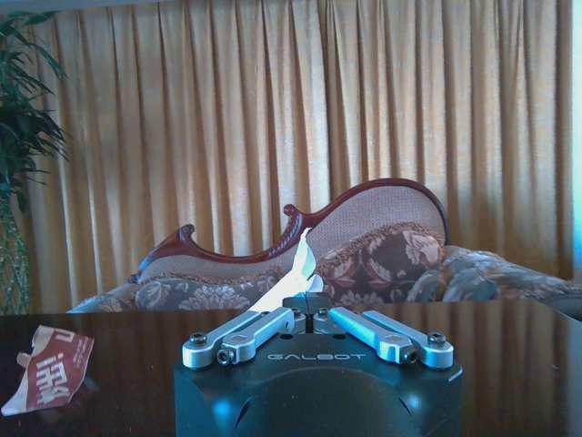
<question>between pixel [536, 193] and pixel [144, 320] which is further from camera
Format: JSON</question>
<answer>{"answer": "pixel [536, 193]"}</answer>
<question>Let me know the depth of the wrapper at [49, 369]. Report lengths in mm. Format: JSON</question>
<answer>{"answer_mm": 453}</answer>
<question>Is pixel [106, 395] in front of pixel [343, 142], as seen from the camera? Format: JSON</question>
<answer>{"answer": true}</answer>
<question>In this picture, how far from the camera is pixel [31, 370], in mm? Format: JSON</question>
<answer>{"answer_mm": 446}</answer>
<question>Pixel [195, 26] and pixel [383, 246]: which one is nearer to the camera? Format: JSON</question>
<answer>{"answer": "pixel [383, 246]"}</answer>
